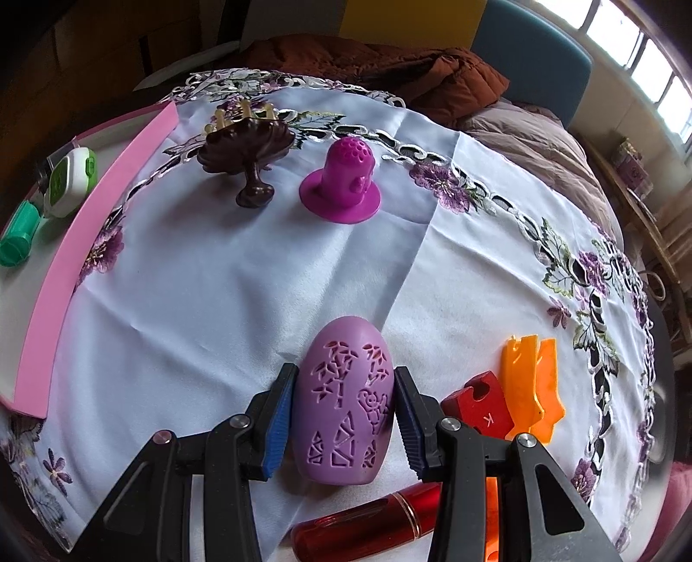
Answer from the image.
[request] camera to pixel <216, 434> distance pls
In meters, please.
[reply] About 0.068 m.
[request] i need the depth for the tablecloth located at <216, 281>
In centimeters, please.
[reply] The depth is 13.4 cm.
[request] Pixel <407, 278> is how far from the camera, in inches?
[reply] I'd estimate 6.0 in.
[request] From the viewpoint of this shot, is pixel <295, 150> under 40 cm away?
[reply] Yes.
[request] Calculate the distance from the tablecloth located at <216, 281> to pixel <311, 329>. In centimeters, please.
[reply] roughly 5.9 cm
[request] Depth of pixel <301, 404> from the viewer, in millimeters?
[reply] Pixel <301, 404> sits about 98 mm away.
